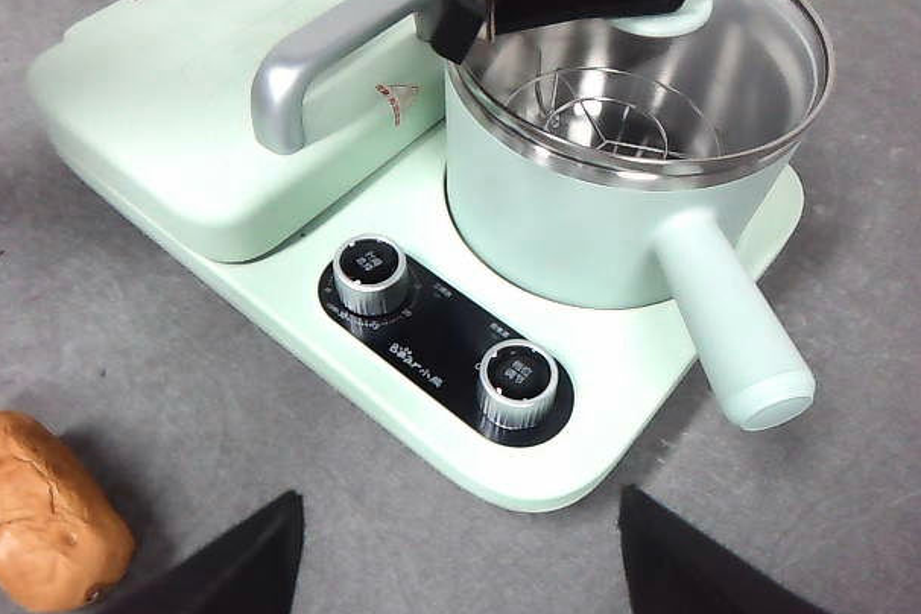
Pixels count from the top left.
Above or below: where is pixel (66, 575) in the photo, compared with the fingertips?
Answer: below
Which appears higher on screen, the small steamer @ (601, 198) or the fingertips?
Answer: the small steamer @ (601, 198)
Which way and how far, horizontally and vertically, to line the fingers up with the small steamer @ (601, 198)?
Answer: right by 53 mm and up by 30 mm
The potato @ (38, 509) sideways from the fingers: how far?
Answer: left by 170 mm
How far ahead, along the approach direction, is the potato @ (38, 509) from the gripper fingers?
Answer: 130 mm
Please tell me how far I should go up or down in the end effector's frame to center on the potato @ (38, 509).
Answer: down by 89 mm
